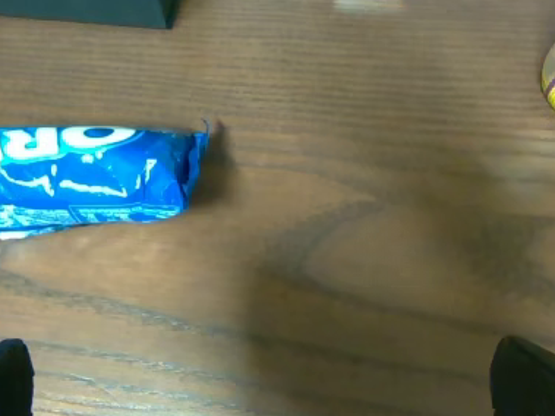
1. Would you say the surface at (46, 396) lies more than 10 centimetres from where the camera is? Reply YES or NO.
YES.
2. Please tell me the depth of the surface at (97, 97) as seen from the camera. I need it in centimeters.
24.3
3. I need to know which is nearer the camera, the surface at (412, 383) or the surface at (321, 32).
surface at (412, 383)
